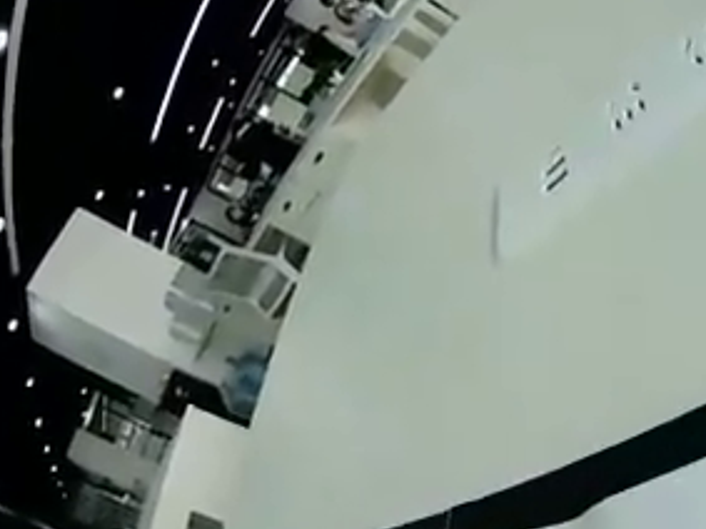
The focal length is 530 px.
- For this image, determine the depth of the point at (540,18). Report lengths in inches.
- Depth: 14.4 in.
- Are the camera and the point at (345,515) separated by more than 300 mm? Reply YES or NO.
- NO.
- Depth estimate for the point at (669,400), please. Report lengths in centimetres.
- Looks like 10.4 cm.
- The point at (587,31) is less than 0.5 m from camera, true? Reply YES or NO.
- YES.
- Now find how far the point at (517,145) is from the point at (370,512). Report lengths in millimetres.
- Straight line: 201 mm.
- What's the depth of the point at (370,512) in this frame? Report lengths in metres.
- Its depth is about 0.216 m.
